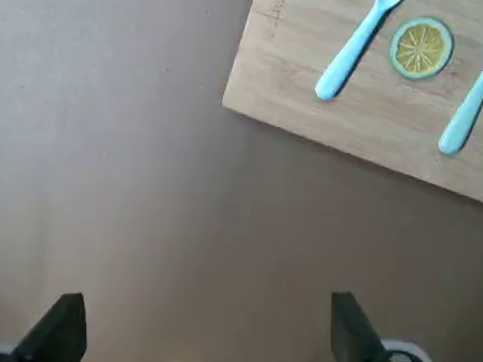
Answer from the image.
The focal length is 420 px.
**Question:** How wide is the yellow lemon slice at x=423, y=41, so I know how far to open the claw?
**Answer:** It's about 5.8 centimeters across.

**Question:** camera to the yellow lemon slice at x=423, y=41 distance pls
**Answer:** About 41.0 centimeters.

